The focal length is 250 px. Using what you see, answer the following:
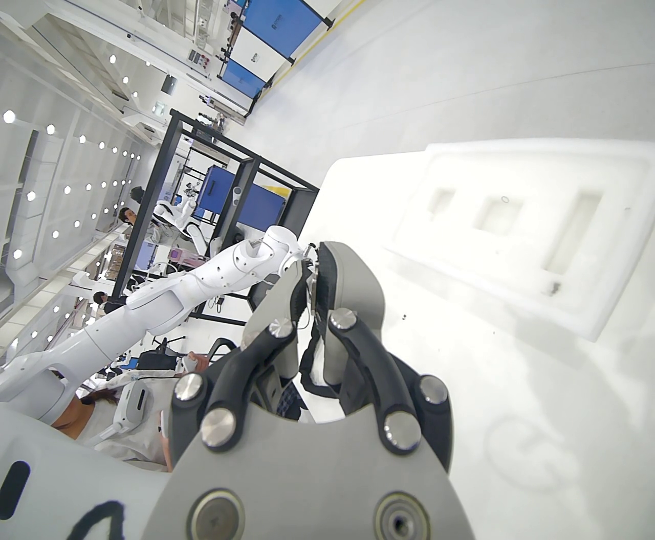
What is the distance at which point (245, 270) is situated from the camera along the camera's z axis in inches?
20.88

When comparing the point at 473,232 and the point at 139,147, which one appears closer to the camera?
the point at 473,232

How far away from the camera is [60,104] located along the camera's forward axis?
334.8cm

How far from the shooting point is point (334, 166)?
0.735 m

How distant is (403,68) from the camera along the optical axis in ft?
4.974

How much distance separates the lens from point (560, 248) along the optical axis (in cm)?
24.5

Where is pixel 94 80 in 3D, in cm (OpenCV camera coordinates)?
(-407.2, -325.8, 403.4)

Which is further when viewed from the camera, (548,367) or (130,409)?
(130,409)

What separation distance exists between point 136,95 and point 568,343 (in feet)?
22.791

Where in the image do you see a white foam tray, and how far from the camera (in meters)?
(537, 167), 0.279 meters

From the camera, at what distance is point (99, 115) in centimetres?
430.2

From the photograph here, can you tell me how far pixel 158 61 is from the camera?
11.748 feet

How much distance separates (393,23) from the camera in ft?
5.835

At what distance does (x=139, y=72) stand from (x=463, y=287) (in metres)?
6.854

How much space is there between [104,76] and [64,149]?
163.0 cm

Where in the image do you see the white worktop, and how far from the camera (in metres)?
[511,410], 0.259 metres

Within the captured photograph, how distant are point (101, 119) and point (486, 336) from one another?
661.7 cm

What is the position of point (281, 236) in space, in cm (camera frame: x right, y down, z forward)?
(-8.5, -5.0, 54.6)

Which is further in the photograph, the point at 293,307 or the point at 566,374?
the point at 566,374

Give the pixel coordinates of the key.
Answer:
(313, 294)
